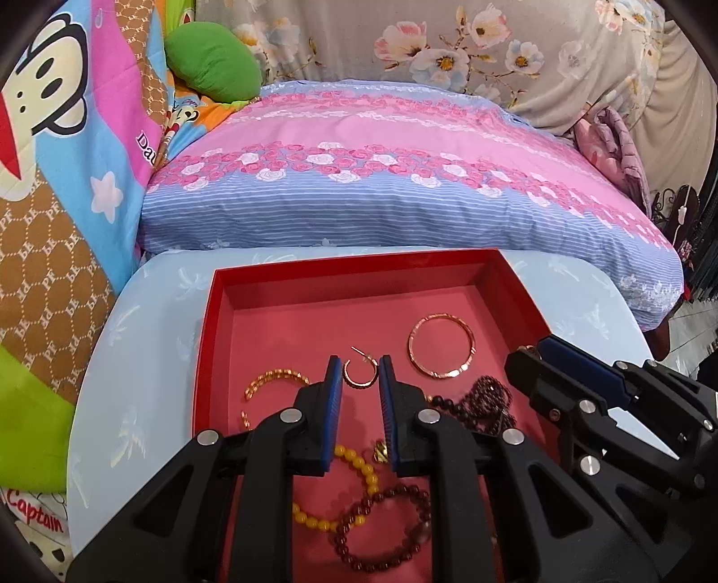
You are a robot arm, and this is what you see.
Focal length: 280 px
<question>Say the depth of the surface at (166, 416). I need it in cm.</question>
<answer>15.6 cm or so.</answer>
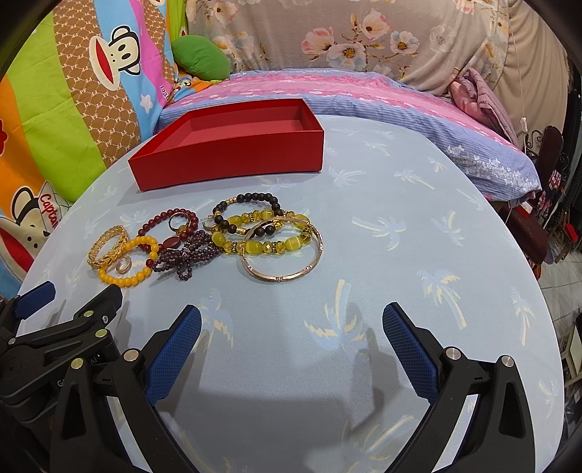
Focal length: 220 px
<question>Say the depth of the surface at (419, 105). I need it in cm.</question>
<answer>55.2 cm or so.</answer>
